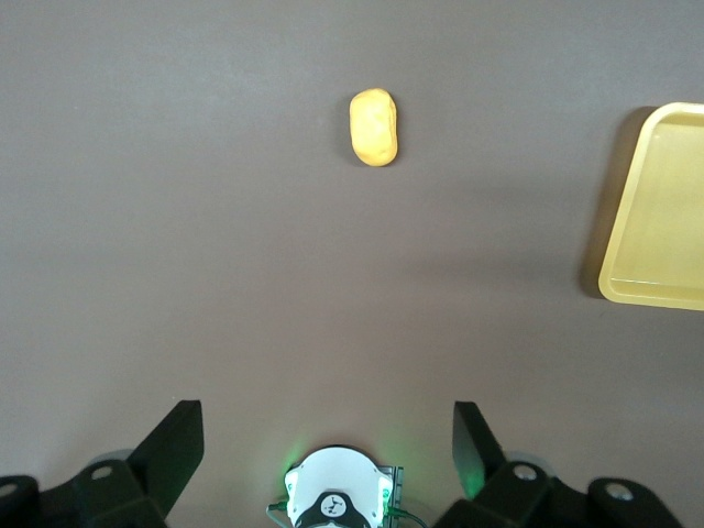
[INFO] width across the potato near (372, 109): 6 cm.
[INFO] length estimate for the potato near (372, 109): 9 cm.
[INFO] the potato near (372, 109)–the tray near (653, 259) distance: 43 cm.
